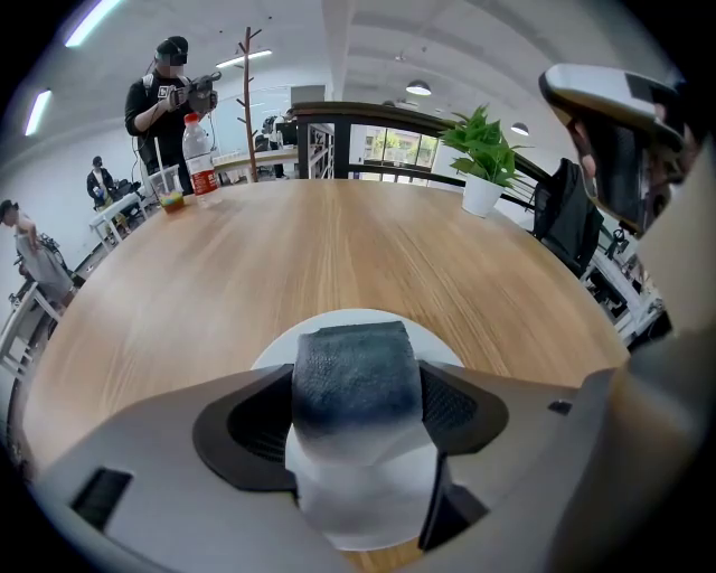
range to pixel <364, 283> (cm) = 17.0
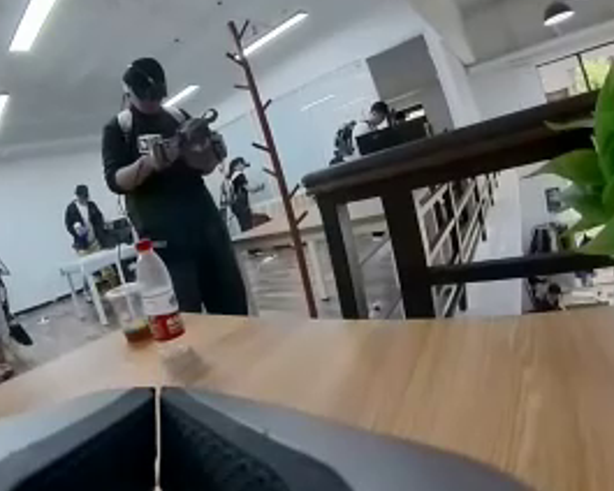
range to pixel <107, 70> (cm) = 436.2
